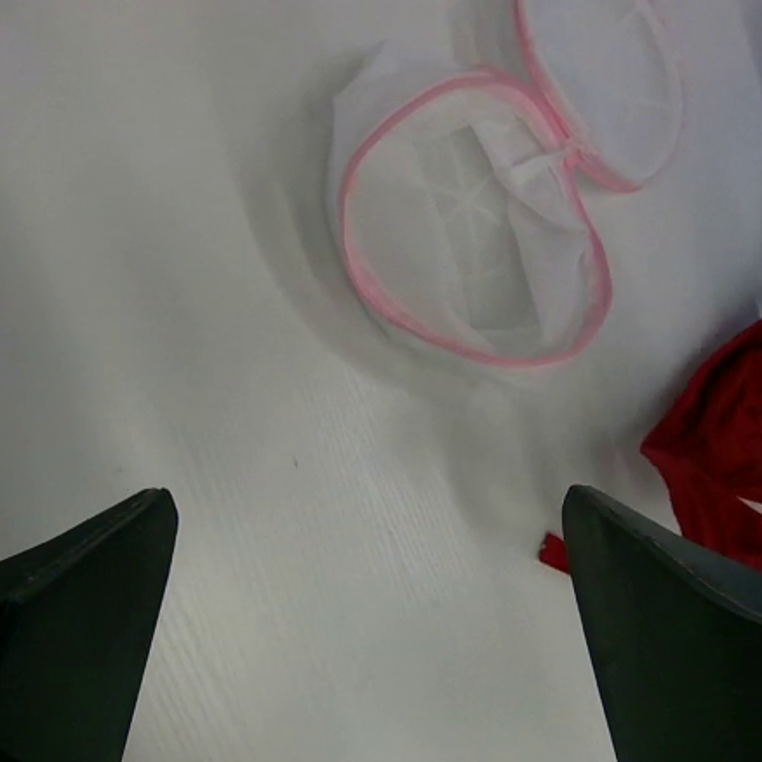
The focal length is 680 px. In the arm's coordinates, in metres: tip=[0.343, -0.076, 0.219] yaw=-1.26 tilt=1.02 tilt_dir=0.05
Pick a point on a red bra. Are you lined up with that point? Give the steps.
Red bra: pixel (757, 430)
Spot straight below the gripper: (215, 493)
Error right in the picture ≈ 0.346 m
Error up in the picture ≈ 0.039 m
Picture right, in the arm's axes = (cos(yaw), sin(yaw)) = (cos(-1.26), sin(-1.26)) = (0.306, -0.952)
Picture up, in the arm's axes = (-sin(yaw), cos(yaw)) = (0.952, 0.306)
Move = error right × picture right + error up × picture up = 0.346 × (0.306, -0.952) + 0.039 × (0.952, 0.306) = (0.143, -0.317) m
Goal = tip + move = (0.343, -0.076) + (0.143, -0.317) = (0.486, -0.393) m
Length of the move = √(0.143² + (-0.317)²) = 0.348 m
Lined up (within 0.02 m)? 0.348 ≥ 0.02, so no
